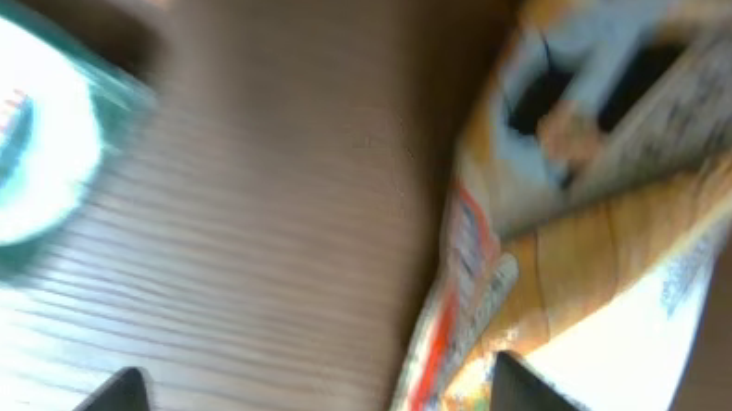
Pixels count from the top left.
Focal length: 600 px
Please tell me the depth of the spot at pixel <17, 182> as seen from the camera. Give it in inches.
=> ~5.5 inches
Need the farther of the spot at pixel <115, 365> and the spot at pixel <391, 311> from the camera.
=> The spot at pixel <391, 311>
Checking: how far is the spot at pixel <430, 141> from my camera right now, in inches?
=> ~8.0 inches
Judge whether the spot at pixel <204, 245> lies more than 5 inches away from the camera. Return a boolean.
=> True
